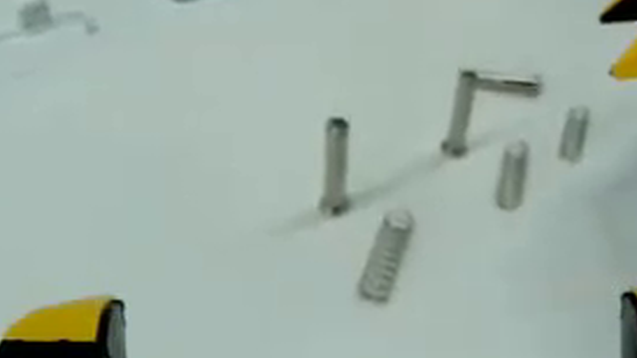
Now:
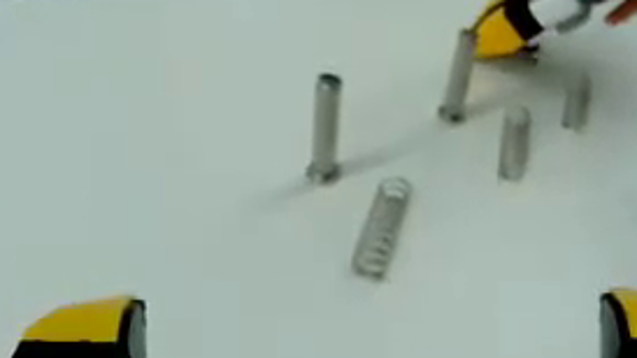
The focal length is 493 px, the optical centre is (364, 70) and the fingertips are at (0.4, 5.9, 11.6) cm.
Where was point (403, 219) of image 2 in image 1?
[406, 247]
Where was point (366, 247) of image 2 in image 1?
[372, 274]
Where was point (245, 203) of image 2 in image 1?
[260, 234]
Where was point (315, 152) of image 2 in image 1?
[325, 188]
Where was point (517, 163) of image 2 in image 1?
[515, 193]
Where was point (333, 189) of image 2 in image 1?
[341, 221]
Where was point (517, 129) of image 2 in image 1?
[515, 160]
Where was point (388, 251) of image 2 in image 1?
[393, 277]
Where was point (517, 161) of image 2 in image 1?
[515, 191]
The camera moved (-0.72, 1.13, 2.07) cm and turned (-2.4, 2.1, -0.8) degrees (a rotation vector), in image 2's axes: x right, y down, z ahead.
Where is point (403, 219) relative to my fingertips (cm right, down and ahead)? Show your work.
In image 1: (406, 247)
Lens distortion: small
Without the rotation = (406, 247) rotated by (2.4, -2.1, 0.8) degrees = (385, 224)
Parallax in x = 385 − 403 = -18 px
Pixels from centre = 385 − 364 = 21 px
Depth = (focal length × move right − pixels from centre × move ahead) ÷ parallax = (493 × (-0.72) − 21 × 2.07) ÷ (-18) = (-354.96 − 43.47) ÷ (-18) = -398.43 ÷ (-18) = 22.1 cm
Right of the camera ≈ 1.8 cm
Down from the camera ≈ 6.9 cm
From the fingertips = (right, down, depth) − fingertips = (1.8, 6.9, 22.1) − (0.4, 5.9, 11.6) = (1.4, 1.0, 10.5) cm
Between the fingers? no
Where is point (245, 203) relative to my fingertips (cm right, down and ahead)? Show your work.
In image 1: (260, 234)
Lens distortion: small
Without the rotation = (260, 234) rotated by (2.4, -2.1, 0.8) degrees = (240, 211)
Parallax in y = 211 − 203 = 8 px, too small to triangulate
Estimated depth ≈ 22.8 cm
Right of the camera ≈ -5.8 cm
Down from the camera ≈ 6.5 cm
From the fingertips = (right, down, depth) − fingertips = (-5.8, 6.5, 22.8) − (0.4, 5.9, 11.6) = (-6.2, 0.6, 11.2) cm
Between the fingers? no
